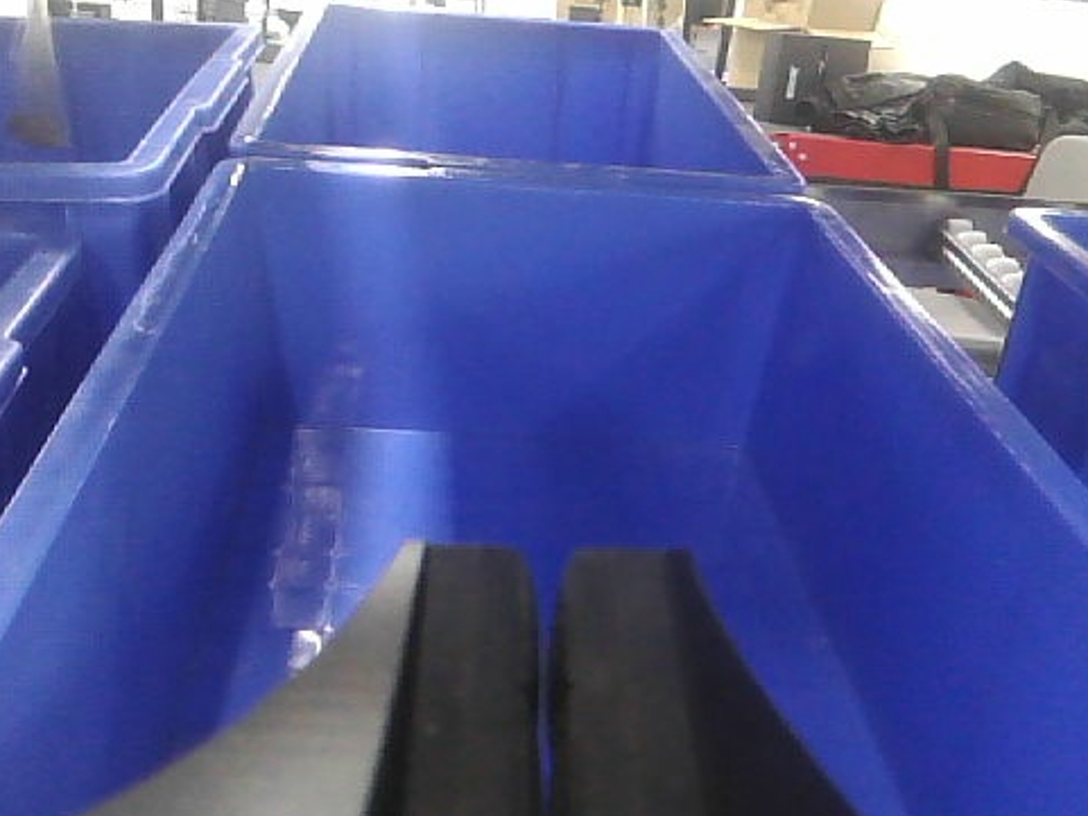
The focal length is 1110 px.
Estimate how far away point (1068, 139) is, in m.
2.495
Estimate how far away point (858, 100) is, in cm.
273.0
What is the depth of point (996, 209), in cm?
119.3
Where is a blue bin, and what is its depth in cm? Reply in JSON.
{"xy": [374, 84], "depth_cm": 106.5}
